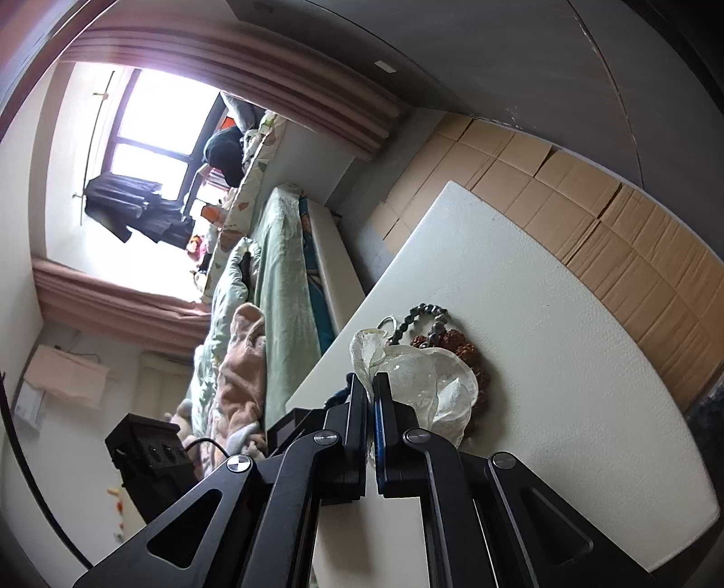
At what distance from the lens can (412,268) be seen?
27.7cm

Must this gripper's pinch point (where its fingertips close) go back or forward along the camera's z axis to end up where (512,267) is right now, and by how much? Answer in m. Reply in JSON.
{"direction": "forward", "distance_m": 0.049}

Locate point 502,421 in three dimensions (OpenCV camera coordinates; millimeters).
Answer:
(89, 72, 158)

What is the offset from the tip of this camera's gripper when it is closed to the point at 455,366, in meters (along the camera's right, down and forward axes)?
(0.047, -0.007, 0.015)

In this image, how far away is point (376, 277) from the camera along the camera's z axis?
115.6 centimetres

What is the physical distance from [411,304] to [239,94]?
4.736 feet

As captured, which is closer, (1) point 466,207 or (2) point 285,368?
(1) point 466,207

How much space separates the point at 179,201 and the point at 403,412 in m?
2.70

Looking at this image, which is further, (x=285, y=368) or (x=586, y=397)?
(x=285, y=368)

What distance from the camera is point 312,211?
1382 mm

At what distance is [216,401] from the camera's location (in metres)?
0.65

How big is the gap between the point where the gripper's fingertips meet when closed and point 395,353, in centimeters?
2.1

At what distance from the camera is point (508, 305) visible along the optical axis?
17.7 centimetres

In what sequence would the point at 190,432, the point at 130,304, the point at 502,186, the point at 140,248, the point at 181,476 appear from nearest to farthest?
the point at 181,476 → the point at 502,186 → the point at 190,432 → the point at 130,304 → the point at 140,248

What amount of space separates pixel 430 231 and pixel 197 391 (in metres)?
1.64

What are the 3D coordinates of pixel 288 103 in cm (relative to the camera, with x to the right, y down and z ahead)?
(-39.3, -105.1, 107.7)

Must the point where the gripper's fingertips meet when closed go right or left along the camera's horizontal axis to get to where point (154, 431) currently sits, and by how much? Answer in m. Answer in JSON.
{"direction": "left", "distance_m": 0.163}

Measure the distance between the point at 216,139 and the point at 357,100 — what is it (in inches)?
42.03

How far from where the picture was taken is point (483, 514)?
57 mm

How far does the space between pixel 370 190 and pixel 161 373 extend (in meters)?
2.37

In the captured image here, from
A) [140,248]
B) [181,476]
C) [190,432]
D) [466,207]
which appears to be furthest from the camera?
[140,248]

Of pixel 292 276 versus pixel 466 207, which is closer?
pixel 466 207

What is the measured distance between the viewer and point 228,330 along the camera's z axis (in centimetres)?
89.4

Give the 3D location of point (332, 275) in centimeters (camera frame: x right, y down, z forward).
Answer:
(-11.6, -12.6, 95.7)

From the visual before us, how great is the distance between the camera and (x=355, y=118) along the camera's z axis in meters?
1.22

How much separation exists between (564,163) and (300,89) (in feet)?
4.03

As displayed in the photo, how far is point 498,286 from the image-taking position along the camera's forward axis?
187 millimetres
